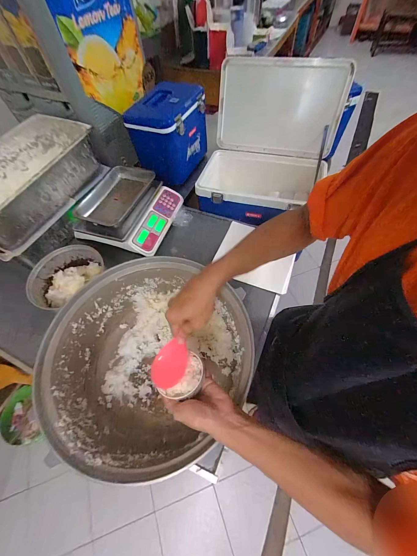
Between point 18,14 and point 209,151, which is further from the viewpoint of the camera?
point 209,151

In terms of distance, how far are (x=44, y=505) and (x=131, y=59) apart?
241.4 cm

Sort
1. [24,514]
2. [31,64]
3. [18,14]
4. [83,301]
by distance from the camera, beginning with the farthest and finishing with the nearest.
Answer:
[24,514]
[31,64]
[18,14]
[83,301]

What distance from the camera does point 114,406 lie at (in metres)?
0.62

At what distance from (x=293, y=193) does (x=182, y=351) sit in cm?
99.6

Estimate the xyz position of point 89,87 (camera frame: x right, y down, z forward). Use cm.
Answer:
(-43.6, -69.7, 84.9)

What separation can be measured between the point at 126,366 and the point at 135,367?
0.03 metres

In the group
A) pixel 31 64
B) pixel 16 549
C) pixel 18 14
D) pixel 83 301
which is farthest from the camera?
pixel 16 549

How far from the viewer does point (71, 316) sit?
575 mm

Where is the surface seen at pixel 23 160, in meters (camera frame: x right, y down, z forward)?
(-0.740, -0.470, 0.926)

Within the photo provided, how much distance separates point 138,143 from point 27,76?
16.39 inches

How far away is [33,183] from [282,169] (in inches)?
37.62

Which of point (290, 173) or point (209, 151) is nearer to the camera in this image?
point (290, 173)

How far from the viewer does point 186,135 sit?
3.244ft

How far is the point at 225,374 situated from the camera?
63.4cm

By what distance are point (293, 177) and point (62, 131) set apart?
3.243ft

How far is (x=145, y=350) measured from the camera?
2.251ft

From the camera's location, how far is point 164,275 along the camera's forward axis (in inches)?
26.55

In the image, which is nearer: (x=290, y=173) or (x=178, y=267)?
(x=178, y=267)

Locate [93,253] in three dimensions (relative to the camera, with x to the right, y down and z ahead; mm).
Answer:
(-395, -83, 794)

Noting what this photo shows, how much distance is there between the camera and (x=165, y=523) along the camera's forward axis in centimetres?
115.5

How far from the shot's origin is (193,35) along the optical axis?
5.378 ft

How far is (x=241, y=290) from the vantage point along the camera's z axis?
592 millimetres
